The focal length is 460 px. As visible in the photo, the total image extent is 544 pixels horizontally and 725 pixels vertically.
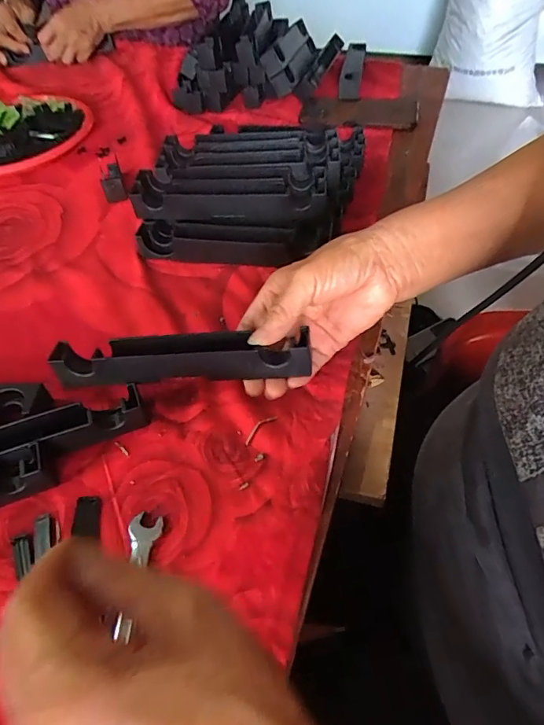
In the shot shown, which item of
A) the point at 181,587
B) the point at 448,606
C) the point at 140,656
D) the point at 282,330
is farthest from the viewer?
the point at 282,330

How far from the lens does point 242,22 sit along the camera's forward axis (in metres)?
0.690

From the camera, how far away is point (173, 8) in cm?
84.3

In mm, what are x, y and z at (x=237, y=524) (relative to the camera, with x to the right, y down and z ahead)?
(-24, 109, 313)

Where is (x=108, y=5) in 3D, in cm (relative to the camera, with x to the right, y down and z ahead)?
(-28.6, -62.1, 80.7)

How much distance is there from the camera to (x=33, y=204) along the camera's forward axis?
56.0 centimetres

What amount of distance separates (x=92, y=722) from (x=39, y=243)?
0.488 metres

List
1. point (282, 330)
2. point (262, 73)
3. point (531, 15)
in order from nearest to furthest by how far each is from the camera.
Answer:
point (282, 330)
point (262, 73)
point (531, 15)

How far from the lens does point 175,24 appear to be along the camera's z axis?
86.0 centimetres

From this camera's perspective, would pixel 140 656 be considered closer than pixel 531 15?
Yes

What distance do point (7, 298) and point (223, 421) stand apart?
27.3 centimetres

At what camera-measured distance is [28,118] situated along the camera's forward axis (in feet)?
2.148

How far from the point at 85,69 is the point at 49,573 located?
0.876 meters

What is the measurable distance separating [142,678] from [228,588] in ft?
0.464

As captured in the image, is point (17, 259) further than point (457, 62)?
No

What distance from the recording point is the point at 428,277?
1.140 feet

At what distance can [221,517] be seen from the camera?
317 millimetres

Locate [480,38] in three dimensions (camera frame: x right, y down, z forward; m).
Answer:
(0.666, -1.032, 1.477)

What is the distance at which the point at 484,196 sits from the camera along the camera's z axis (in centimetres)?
33.8

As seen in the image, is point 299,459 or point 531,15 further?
point 531,15

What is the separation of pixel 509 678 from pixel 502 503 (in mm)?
79

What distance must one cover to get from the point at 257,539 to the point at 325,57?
2.462 feet

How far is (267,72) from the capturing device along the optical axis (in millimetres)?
645
